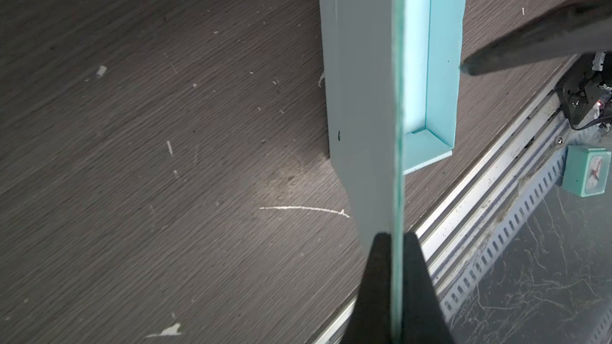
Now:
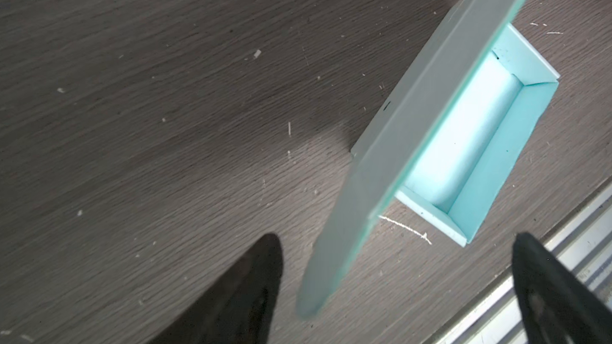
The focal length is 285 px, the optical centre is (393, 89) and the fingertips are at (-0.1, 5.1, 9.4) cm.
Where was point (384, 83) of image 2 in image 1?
[278, 77]
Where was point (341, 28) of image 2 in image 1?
[212, 22]
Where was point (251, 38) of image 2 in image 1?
[87, 53]
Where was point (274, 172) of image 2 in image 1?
[162, 196]
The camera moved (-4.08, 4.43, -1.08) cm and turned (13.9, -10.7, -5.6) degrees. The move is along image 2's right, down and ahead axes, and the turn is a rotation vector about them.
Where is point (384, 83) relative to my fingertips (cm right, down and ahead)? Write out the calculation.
In image 1: (278, 77)
Lens distortion: small
Corrected for the turn = (278, 77) rotated by (-13.9, 10.7, 5.6) degrees = (333, 137)
Parallax in y = 137 - 83 = 54 px
Pixels from centre = 137 - 89 = 48 px
Depth = (focal length × move down - pixels from centre × move ahead) / parallax = (285 × 4.43 - 48 × (-1.08)) / 54 = (1262.55 - (-51.84)) / 54 = 1314.39 / 54 = 24.3 cm
Right of the camera = (x - centre x) × depth / focal length = (384 - 393) × 24.3 / 285 = -0.8 cm
Down from the camera = (y - centre y) × depth / focal length = (83 - 89) × 24.3 / 285 = -0.5 cm
Offset = (right, down, depth) - fingertips = (-0.8, -0.5, 24.3) - (-0.1, 5.1, 9.4) = (-0.7, -5.6, 14.9) cm
Between the fingers? no
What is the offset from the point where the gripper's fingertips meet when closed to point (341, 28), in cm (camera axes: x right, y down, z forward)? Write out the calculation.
In image 1: (212, 22)
Lens distortion: small
Corrected for the turn = (212, 22) rotated by (-13.9, 10.7, 5.6) degrees = (287, 82)
Parallax in x = 287 - 341 = -54 px
Pixels from centre = 287 - 393 = -106 px
Depth = (focal length × move right - pixels from centre × move ahead) / parallax = (285 × (-4.08) - (-106) × (-1.08)) / (-54) = (-1162.8 - 114.48) / (-54) = -1277.28 / (-54) = 23.7 cm
Right of the camera ≈ -4.3 cm
Down from the camera ≈ -4.7 cm
Offset = (right, down, depth) - fingertips = (-4.3, -4.7, 23.7) - (-0.1, 5.1, 9.4) = (-4.2, -9.8, 14.3) cm
Between the fingers? no
